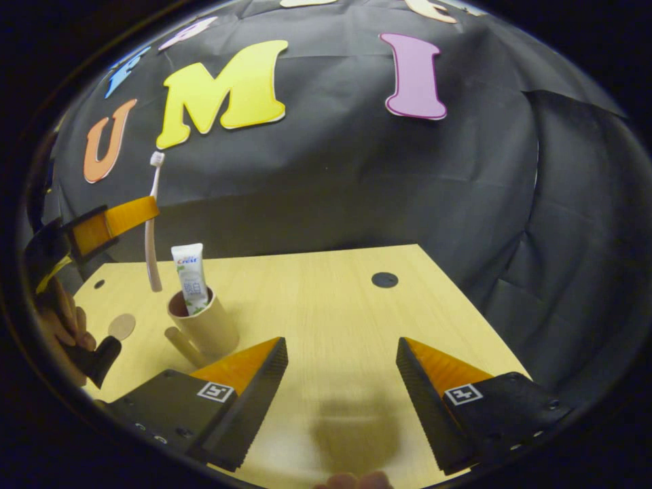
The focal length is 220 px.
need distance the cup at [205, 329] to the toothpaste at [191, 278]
7.9 centimetres
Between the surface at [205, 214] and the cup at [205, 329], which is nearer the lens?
the cup at [205, 329]
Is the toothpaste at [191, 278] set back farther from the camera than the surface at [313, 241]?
nope
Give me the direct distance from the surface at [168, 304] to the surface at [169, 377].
22.8 centimetres
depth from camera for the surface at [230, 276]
48.1 centimetres
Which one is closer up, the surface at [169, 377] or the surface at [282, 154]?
the surface at [169, 377]
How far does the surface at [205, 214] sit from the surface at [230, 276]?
18.9 centimetres
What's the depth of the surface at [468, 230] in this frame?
53.2 centimetres
